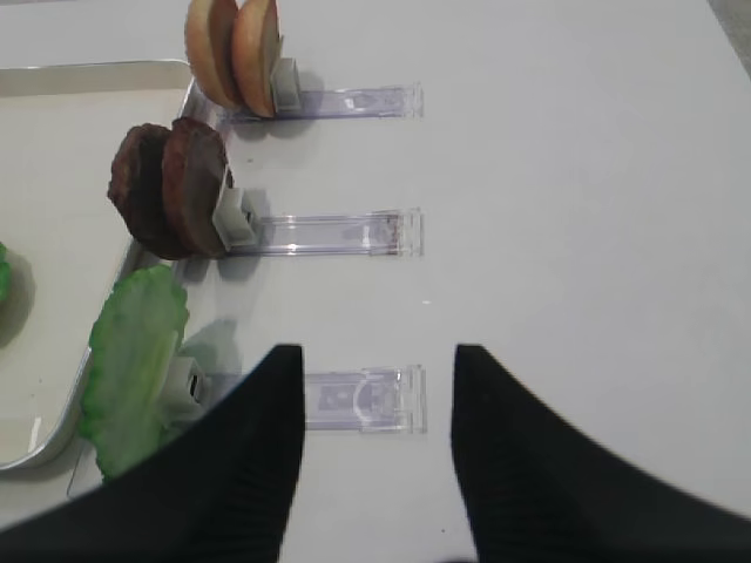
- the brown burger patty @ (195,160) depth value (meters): 0.355
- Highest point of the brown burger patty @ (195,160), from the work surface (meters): 0.094
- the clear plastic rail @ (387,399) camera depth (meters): 0.335
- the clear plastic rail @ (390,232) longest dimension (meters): 0.120
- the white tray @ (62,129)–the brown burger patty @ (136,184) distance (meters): 0.224
